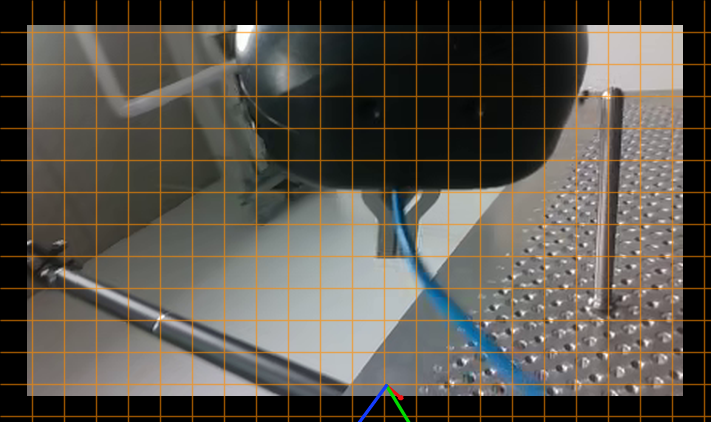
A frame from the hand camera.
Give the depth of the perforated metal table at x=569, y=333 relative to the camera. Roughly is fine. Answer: 0.3 meters
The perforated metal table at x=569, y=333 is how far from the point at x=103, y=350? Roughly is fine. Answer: 1.7 meters
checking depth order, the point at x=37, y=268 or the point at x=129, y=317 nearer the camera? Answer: the point at x=129, y=317
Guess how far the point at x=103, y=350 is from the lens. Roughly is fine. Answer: 1.6 meters
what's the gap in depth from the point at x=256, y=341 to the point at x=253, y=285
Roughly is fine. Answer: 0.3 meters
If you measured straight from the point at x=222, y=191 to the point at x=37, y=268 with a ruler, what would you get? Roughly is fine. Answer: 2.0 meters
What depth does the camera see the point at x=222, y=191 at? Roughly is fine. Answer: 2.6 meters
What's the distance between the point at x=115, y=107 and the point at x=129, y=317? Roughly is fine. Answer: 1.2 meters
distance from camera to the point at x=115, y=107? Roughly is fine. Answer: 1.5 meters
